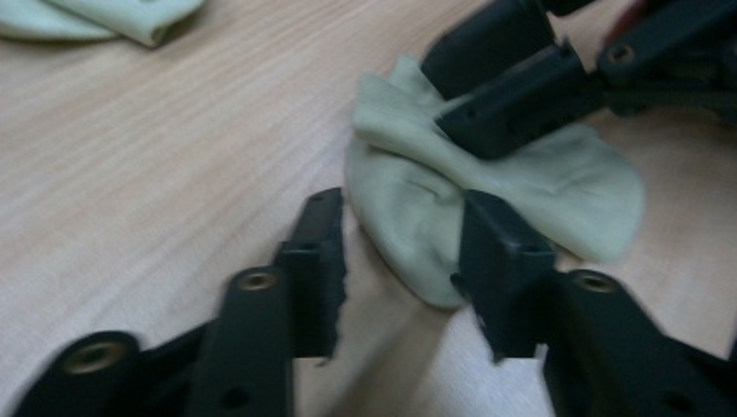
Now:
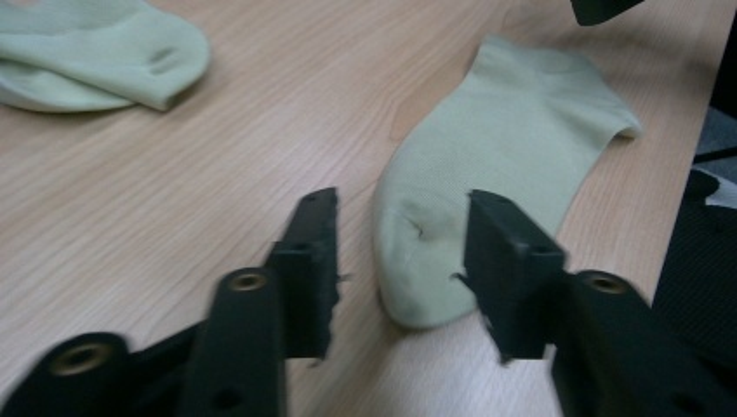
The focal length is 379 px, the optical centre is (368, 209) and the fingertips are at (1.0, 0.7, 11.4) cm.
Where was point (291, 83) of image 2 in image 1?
[307, 28]
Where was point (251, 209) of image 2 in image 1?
[243, 168]
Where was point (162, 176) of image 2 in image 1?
[141, 122]
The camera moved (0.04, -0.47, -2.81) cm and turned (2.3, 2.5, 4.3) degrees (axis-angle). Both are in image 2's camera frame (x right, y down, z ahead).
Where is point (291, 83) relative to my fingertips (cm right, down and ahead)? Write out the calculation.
Match in image 1: (307, 28)
Lens distortion: small
Without the rotation = (307, 28) rotated by (-2.3, -2.5, -4.3) degrees = (278, 50)
Disparity in y = 50 − 83 = -33 px
Pixels from centre = 50 − 209 = -159 px
Depth = (focal length × move down − pixels from centre × move ahead) / disparity = (379 × (-0.47) − (-159) × (-2.81)) / (-33) = (-178.13 − 446.79) / (-33) = -624.92 / (-33) = 18.9 cm
Right of the camera = (x − centre x) × depth / focal length = (291 − 368) × 18.9 / 379 = -3.8 cm
Down from the camera = (y − centre y) × depth / focal length = (83 − 209) × 18.9 / 379 = -6.3 cm
From the fingertips = (right, down, depth) − fingertips = (-3.8, -6.3, 18.9) − (1.0, 0.7, 11.4) = (-4.8, -7.0, 7.5) cm
Between the fingers? no
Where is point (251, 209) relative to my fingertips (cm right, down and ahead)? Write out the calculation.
Match in image 1: (243, 168)
Lens distortion: small
Without the rotation = (243, 168) rotated by (-2.3, -2.5, -4.3) degrees = (223, 193)
Disparity in x = 223 − 251 = -28 px
Pixels from centre = 223 − 368 = -145 px
Depth = (focal length × move right − pixels from centre × move ahead) / disparity = (379 × 0.04 − (-145) × (-2.81)) / (-28) = (15.16 − 407.45) / (-28) = -392.29 / (-28) = 14.0 cm
Right of the camera = (x − centre x) × depth / focal length = (251 − 368) × 14.0 / 379 = -4.3 cm
Down from the camera = (y − centre y) × depth / focal length = (209 − 209) × 14.0 / 379 = 0.0 cm
From the fingertips = (right, down, depth) − fingertips = (-4.3, 0.0, 14.0) − (1.0, 0.7, 11.4) = (-5.3, -0.7, 2.6) cm
Between the fingers? no
